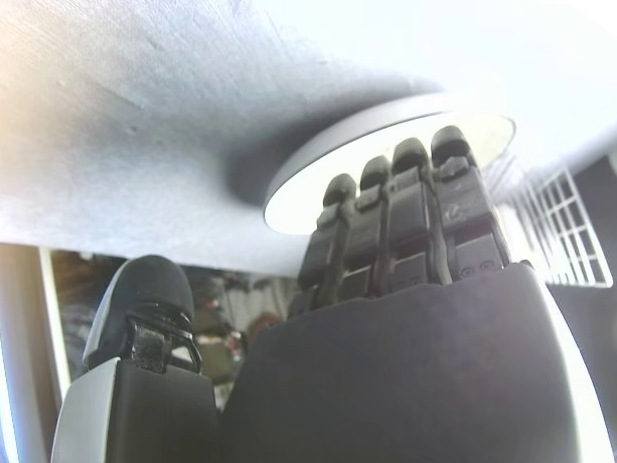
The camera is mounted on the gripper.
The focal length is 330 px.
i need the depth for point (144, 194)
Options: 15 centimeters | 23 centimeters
23 centimeters
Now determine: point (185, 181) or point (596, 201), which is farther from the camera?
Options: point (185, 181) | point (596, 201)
point (596, 201)
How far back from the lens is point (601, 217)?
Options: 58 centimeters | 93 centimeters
58 centimeters
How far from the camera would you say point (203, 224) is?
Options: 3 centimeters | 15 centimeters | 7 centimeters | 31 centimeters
31 centimeters
